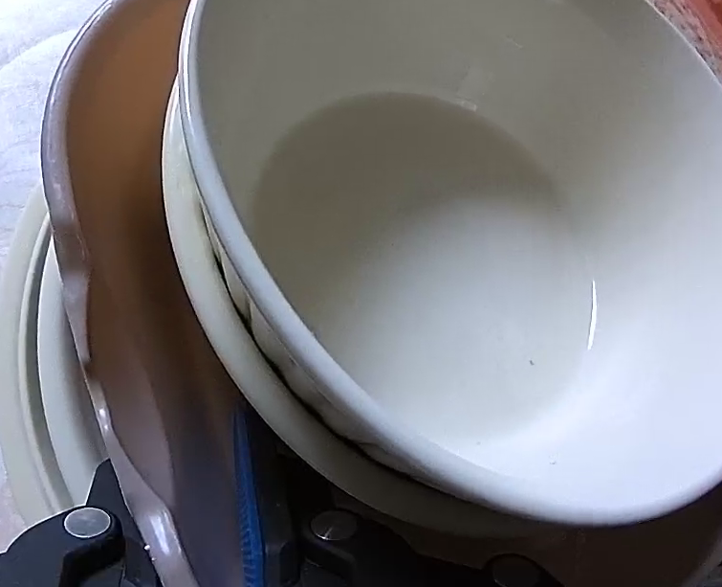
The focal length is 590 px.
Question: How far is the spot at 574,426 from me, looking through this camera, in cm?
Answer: Somewhere near 10.8cm.

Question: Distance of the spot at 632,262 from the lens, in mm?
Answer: Looks like 127mm.

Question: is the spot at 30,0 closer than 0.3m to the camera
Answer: Yes

